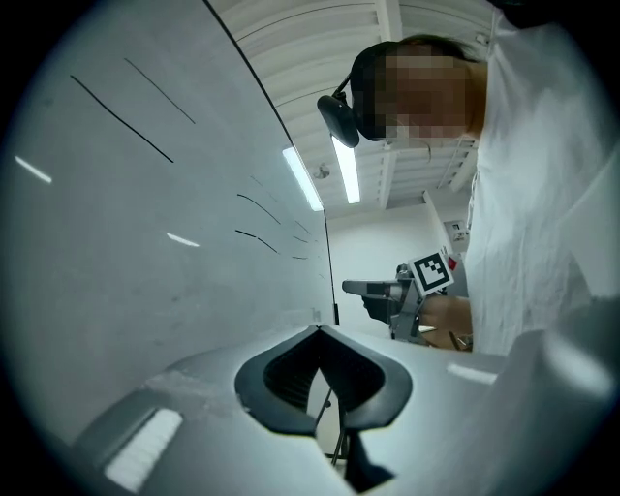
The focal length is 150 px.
**Question:** What's the camera depth reading for the spot at (334, 226), in feet? A rough figure will do.
**Answer:** The depth is 11 feet.

**Question:** Give me the depth of the spot at (364, 211). Give it in feet. A rough figure will do.
**Answer:** The spot at (364, 211) sits about 11 feet away.

**Question:** For this image, is the spot at (405, 242) less than 5 feet away from the camera?
**Answer:** No.

**Question:** Give me the range from the camera to the spot at (416, 237). Give it in feet. A rough figure will do.
**Answer:** 9 feet or so.

**Question:** How far back from the lens is the spot at (361, 242), in feet? A rough figure will do.
**Answer:** Close to 10 feet.

**Question:** From the camera, how far is the spot at (343, 255), in feet? A rough figure will do.
**Answer:** Close to 10 feet.

**Question:** How far is the spot at (405, 242) from the spot at (334, 226), in feet? A rough figure will do.
**Answer:** About 5 feet.

